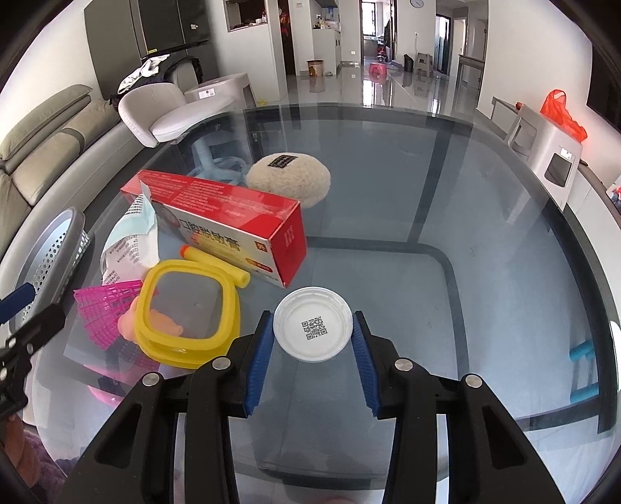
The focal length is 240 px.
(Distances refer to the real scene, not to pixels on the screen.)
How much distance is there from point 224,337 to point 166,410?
2.61 inches

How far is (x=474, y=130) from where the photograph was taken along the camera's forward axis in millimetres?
365

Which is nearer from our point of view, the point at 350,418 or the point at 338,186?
the point at 350,418

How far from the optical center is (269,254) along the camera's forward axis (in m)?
0.132

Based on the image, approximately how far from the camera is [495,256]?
6.90 inches

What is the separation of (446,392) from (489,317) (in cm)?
12.1

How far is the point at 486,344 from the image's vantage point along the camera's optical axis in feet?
0.428

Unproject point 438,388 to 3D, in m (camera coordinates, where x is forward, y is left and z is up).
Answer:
(0.065, -0.043, -0.042)

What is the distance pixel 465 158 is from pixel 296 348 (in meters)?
0.379

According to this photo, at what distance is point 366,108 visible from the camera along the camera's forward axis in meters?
0.401

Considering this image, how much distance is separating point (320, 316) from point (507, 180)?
1.233 feet

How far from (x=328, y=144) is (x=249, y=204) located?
0.240m

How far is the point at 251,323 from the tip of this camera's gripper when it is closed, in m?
0.047

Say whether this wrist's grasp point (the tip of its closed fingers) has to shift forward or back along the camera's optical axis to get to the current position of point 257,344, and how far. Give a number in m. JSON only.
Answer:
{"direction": "back", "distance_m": 0.041}

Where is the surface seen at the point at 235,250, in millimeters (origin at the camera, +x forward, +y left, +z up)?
(149, 49, 9)

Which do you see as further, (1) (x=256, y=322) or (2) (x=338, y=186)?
(2) (x=338, y=186)

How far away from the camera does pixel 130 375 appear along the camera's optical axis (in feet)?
0.434

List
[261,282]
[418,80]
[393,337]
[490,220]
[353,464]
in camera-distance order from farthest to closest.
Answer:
[418,80] → [490,220] → [261,282] → [393,337] → [353,464]

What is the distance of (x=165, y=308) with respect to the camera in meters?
0.164

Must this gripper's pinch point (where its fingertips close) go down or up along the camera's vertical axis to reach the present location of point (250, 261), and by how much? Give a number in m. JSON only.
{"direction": "up", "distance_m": 0.038}

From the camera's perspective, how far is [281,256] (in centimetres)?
14.0

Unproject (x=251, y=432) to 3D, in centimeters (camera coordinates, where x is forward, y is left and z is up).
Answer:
(11.2, 3.5, -9.9)

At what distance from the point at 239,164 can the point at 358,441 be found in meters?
0.339

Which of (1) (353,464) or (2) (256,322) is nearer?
(1) (353,464)

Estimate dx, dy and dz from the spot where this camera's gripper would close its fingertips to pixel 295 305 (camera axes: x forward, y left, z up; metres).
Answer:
(-0.009, 0.009, 0.016)

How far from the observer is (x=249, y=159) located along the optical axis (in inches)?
12.21

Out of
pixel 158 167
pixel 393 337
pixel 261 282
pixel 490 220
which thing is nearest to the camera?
pixel 393 337
